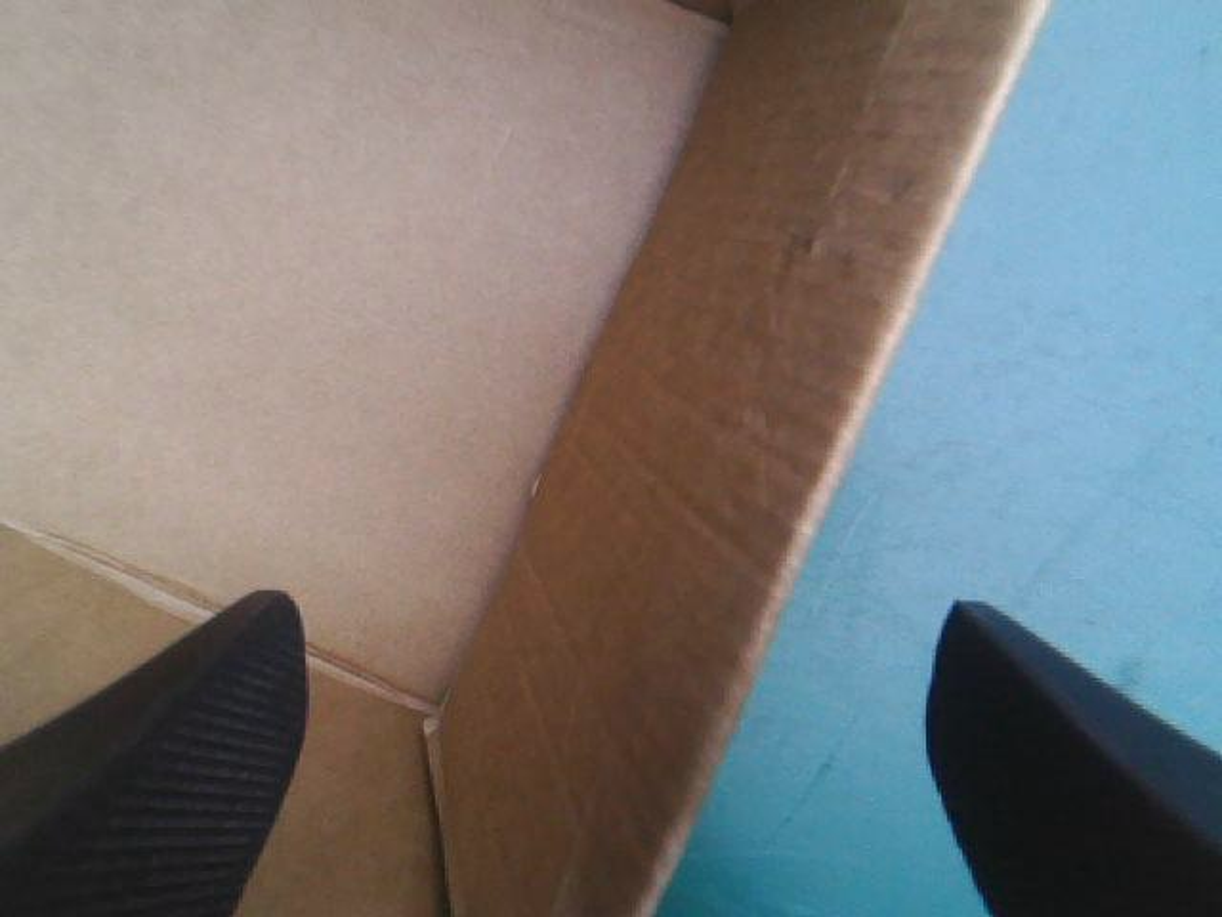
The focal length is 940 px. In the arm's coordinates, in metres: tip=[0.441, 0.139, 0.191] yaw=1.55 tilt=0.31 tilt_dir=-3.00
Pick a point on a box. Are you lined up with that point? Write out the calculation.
Box: pixel (579, 711)
Spot straight below the gripper: (624, 621)
Offset right in the picture ≈ -0.007 m
Offset up in the picture ≈ -0.016 m
Picture right, in the arm's axes = (cos(yaw), sin(yaw)) = (cos(1.55), sin(1.55)) = (0.021, 1.000)
Picture up, in the arm's axes = (-sin(yaw), cos(yaw)) = (-1.000, 0.021)
Move = offset right · picture right + offset up · picture up = -0.007 · (0.021, 1.000) + (-0.016) · (-1.000, 0.021) = (0.016, -0.007) m
Goal = tip + move = (0.441, 0.139) + (0.016, -0.007) = (0.457, 0.132) m
Length of the move = √(0.016² + (-0.007)²) = 0.017 m
Lined up (within 0.02 m)? 0.017 < 0.02, so yes
